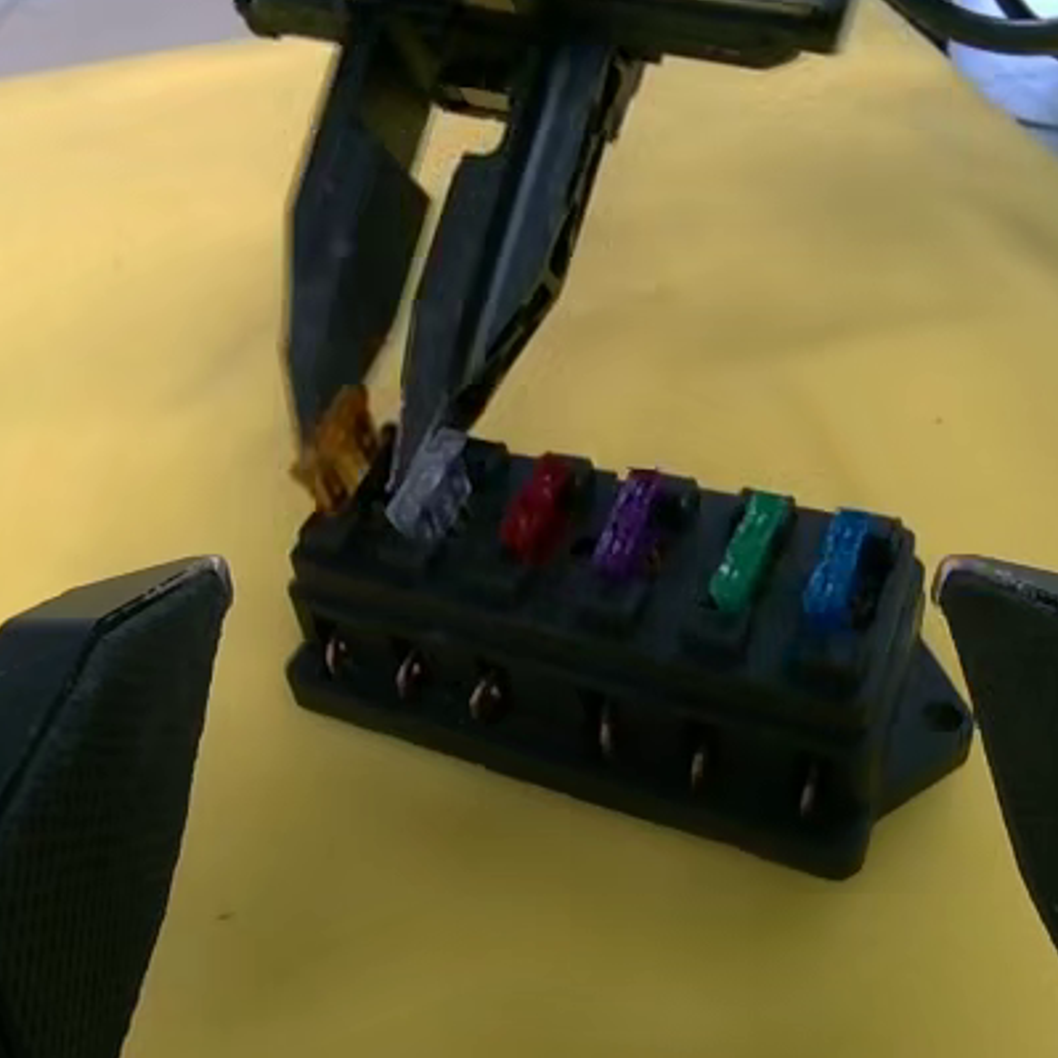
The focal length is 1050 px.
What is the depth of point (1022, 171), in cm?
27.6
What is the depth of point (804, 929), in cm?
13.8
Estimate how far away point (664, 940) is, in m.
0.140
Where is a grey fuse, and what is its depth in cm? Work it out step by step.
Pixel: (425, 486)
Endpoints: (409, 537), (464, 434)
Apparent size = sqrt((464 - 409)**2 + (537 - 434)**2) = 117 px
Real size ~ 1.8 cm
Depth = focal length * real size / apparent size = 1050 * 1.8 / 117 = 16.2 cm
